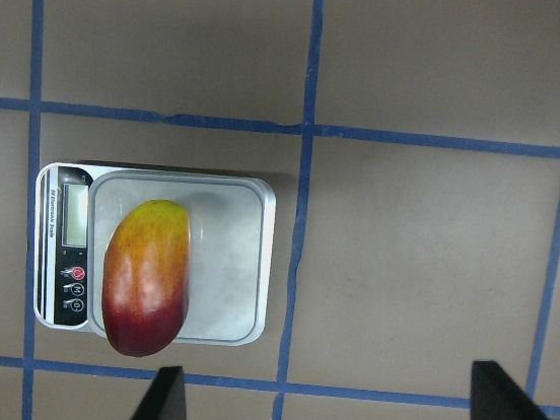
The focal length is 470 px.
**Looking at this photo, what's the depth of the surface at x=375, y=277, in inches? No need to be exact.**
17

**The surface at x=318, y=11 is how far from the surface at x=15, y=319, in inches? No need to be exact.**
15

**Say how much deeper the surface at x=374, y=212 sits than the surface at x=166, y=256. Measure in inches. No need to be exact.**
3

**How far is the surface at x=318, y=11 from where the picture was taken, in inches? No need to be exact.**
16

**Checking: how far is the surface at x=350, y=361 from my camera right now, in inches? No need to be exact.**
17

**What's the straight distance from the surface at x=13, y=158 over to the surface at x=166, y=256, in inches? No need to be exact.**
8

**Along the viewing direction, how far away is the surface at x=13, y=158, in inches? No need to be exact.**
17

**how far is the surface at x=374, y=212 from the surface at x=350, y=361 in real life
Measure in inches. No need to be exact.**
6

